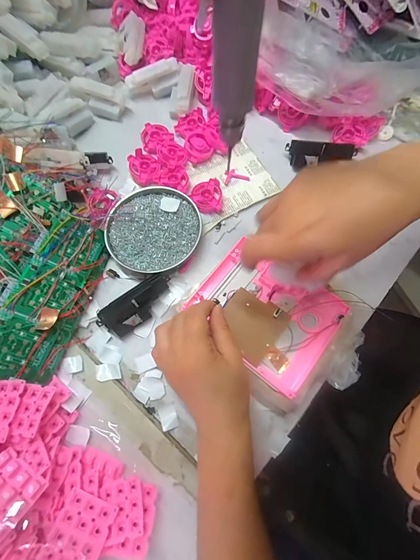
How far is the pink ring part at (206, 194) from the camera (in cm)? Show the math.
Edges: (210, 178), (210, 214)
Actual size ≈ 5.5 cm
Size in pixels = 214 - 178 = 36 px
Focal length ≈ 270 px
Depth = focal length * actual size / size in pixels = 270 * 5.5 / 36 = 41.2 cm
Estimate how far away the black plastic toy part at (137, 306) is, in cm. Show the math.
Edges: (100, 325), (168, 276)
Actual size ≈ 11.2 cm
Size in pixels = sqrt((168 - 100)^2 + (325 - 276)^2) = 84 px
Depth = focal length * actual size / size in pixels = 270 * 11.2 / 84 = 36.0 cm
